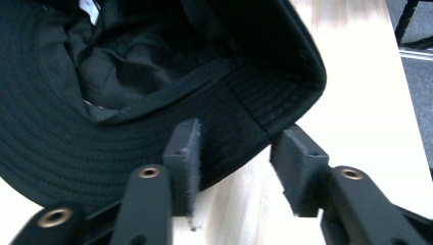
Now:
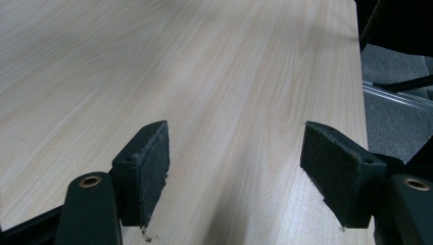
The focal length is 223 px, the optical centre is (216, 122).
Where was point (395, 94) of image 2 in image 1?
[424, 51]
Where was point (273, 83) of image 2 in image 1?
hidden
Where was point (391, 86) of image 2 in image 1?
[419, 43]
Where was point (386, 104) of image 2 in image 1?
[414, 65]
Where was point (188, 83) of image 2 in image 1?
hidden
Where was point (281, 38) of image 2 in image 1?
hidden
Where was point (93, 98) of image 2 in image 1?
hidden
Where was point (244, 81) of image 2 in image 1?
hidden
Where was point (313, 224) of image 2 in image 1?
out of view
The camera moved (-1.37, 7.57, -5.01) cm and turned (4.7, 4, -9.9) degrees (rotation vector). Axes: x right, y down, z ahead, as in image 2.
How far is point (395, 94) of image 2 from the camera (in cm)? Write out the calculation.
In image 1: (424, 51)
Lens distortion: small
Corrected for the turn = (424, 51) rotated by (-4.7, -4, 9.9) degrees = (401, 107)
Shift in y = 107 - 94 = 13 px
Pixels from centre = 107 - 122 = -15 px
Depth = (focal length * move down - pixels from centre * move ahead) / shift = (223 * 7.57 - (-15) * (-5.01)) / 13 = (1688.11 - 75.15) / 13 = 1612.96 / 13 = 124.1 cm
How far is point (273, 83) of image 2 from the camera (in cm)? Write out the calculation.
In image 1: hidden, so can't triangulate
Depth by eye: about 21.4 cm
